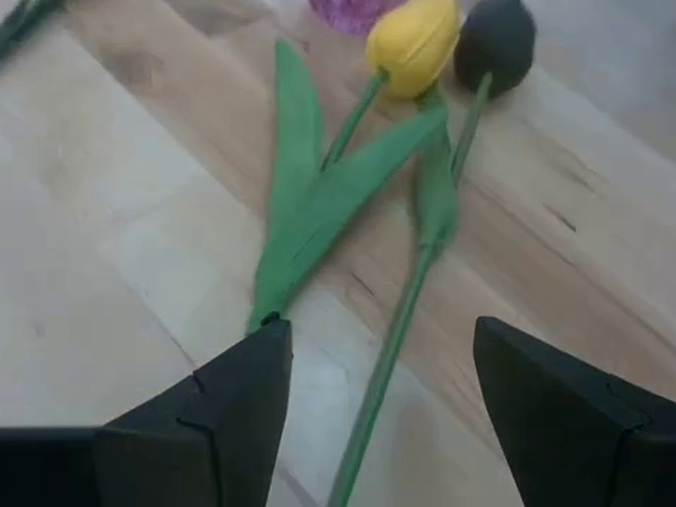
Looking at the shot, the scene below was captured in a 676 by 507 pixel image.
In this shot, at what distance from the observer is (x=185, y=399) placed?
0.066 meters

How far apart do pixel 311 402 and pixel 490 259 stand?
0.082m

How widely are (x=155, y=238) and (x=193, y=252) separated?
0.041 feet

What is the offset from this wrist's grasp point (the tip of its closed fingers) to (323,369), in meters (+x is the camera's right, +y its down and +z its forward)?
(-0.015, 0.014, 0.021)

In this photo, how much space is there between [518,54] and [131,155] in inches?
6.36

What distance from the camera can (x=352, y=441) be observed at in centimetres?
12.2

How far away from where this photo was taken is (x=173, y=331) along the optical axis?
127mm

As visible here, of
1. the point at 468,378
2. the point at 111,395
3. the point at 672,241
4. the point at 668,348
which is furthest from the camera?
the point at 672,241

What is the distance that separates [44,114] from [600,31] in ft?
0.956

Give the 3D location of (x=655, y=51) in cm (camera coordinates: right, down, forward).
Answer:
(18.8, -12.0, 26.8)

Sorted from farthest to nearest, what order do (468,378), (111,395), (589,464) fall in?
(468,378)
(111,395)
(589,464)

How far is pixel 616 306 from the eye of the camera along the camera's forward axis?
16.3 centimetres

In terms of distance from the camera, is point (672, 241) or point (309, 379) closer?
point (309, 379)

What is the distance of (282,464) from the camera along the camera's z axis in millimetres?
115

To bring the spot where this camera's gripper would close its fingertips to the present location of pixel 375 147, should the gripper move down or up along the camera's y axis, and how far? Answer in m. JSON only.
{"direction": "up", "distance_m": 0.056}

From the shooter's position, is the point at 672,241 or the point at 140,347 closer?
the point at 140,347

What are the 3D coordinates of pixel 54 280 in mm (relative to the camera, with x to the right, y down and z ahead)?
(-80, 8, 128)

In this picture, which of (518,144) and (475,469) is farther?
(518,144)

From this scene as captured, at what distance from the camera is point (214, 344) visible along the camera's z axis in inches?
5.03

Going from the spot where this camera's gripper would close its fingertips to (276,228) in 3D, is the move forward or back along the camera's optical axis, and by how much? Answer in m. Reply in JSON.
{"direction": "forward", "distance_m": 0.032}

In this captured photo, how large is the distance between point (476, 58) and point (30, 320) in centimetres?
19.2

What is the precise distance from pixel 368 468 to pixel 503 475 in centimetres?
3.9

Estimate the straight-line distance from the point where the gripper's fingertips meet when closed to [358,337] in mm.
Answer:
29

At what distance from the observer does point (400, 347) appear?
0.138 meters

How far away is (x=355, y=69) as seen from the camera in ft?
0.665

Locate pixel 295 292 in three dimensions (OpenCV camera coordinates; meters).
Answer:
(-0.013, 0.012, 0.140)

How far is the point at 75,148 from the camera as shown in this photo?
0.152m
